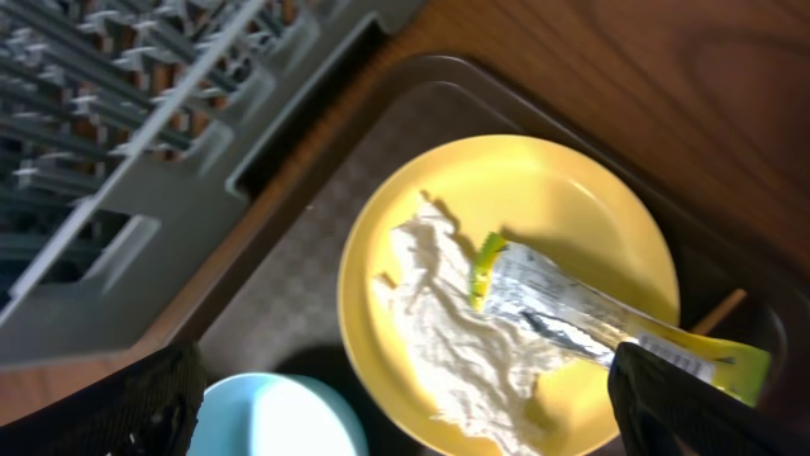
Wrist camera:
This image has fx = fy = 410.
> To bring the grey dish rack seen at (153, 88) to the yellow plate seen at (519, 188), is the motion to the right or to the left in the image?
Right
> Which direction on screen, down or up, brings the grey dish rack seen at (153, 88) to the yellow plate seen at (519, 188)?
Down
